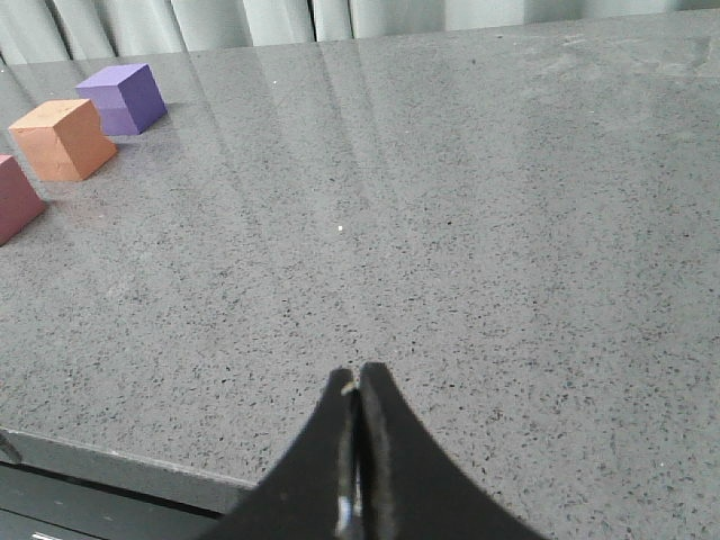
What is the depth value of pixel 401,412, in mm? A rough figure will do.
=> about 92 mm
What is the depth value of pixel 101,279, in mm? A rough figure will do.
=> about 427 mm
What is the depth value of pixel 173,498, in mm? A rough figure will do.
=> about 302 mm
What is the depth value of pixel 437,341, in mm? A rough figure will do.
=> about 318 mm
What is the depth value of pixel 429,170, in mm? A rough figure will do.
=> about 465 mm
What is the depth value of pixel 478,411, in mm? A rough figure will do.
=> about 279 mm
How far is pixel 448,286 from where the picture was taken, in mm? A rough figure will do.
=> about 352 mm
